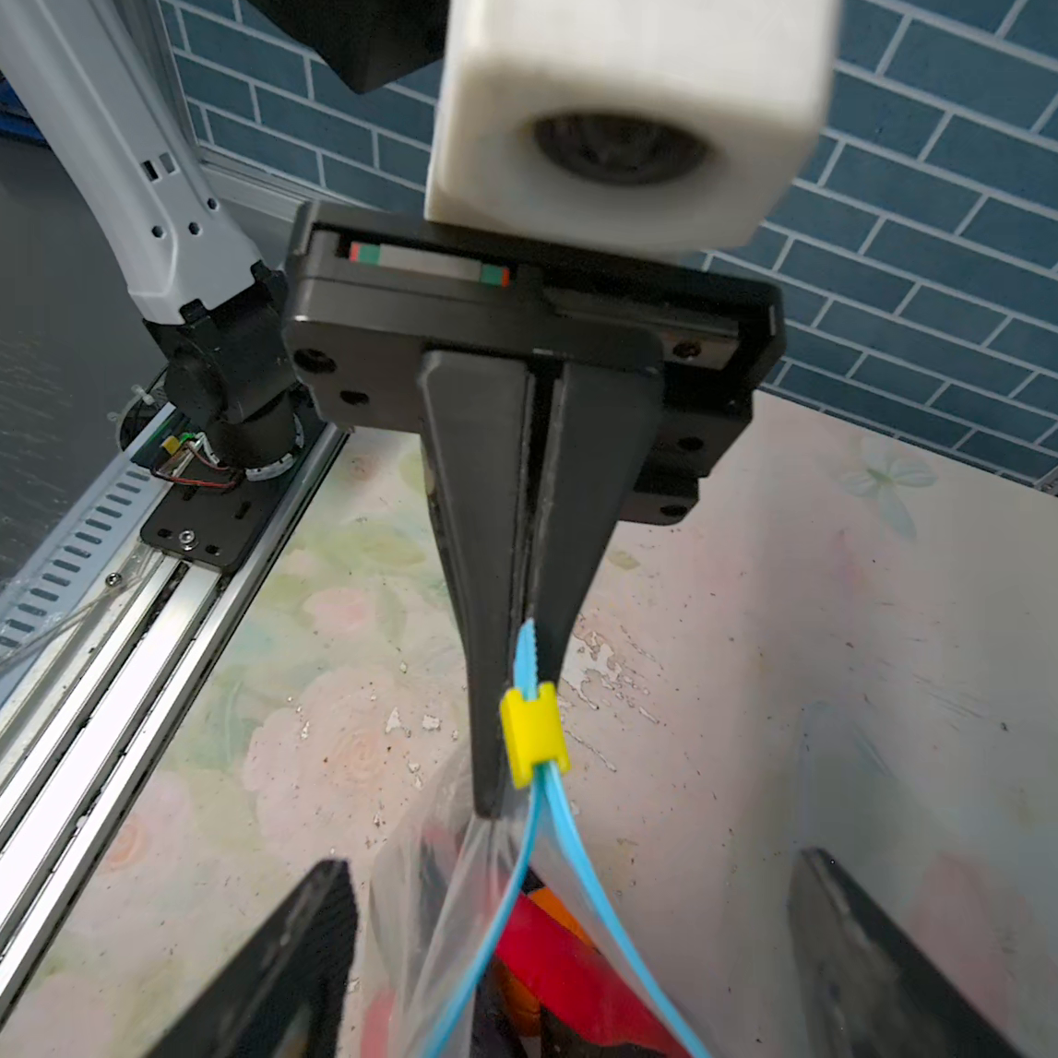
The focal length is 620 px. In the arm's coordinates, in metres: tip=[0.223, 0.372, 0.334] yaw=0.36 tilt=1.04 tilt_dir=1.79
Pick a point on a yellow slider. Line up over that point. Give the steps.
Yellow slider: at (531, 731)
Where the gripper would land: (554, 888)
Gap right in the image: about -0.006 m
Gap up in the image: about 0.018 m
Image right, in the arm's axes = (cos(yaw), sin(yaw)) = (cos(0.36), sin(0.36)) = (0.936, 0.352)
Image up, in the arm's axes = (-sin(yaw), cos(yaw)) = (-0.352, 0.936)
Move = gap right * image right + gap up * image up = -0.006 * (0.936, 0.352) + 0.018 * (-0.352, 0.936) = (-0.012, 0.015) m
Target = tip + move = (0.223, 0.372) + (-0.012, 0.015) = (0.211, 0.387) m
Length of the move = sqrt((-0.012)^2 + 0.015^2) = 0.019 m
Already lined up (within 0.02 m)? 0.019 < 0.02, so yes
